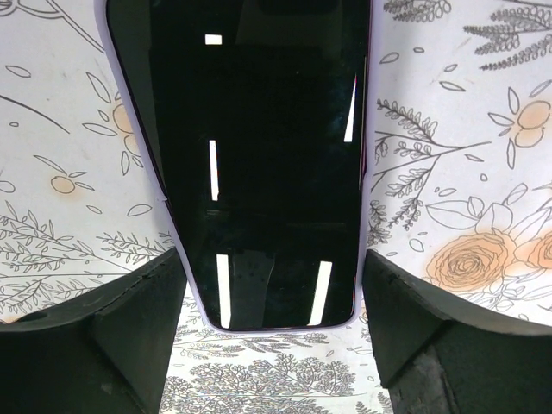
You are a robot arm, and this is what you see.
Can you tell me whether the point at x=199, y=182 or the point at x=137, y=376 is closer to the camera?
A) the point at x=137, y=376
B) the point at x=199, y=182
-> A) the point at x=137, y=376
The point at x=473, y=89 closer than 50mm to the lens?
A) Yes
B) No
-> B) No
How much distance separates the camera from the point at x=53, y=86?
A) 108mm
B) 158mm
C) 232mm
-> A) 108mm
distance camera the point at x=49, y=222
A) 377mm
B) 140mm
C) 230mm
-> B) 140mm
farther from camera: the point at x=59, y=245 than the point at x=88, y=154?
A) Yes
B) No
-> A) Yes
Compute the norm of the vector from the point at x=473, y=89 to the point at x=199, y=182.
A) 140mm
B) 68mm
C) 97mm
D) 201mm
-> C) 97mm
